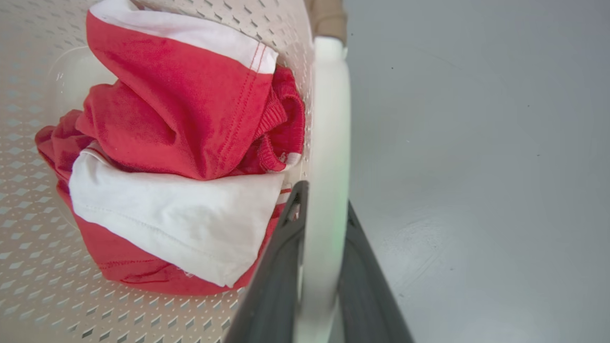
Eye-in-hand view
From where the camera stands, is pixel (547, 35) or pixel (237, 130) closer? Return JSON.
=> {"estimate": "pixel (237, 130)"}
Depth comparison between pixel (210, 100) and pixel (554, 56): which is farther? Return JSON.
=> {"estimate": "pixel (554, 56)"}
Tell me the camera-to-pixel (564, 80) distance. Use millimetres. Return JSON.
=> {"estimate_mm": 276}
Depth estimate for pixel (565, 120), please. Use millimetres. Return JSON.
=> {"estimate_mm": 279}
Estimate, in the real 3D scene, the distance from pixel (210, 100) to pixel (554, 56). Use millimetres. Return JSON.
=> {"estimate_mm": 375}
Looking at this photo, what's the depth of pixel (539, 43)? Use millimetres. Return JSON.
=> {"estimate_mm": 276}
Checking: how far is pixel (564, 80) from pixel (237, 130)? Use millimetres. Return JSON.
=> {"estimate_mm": 369}
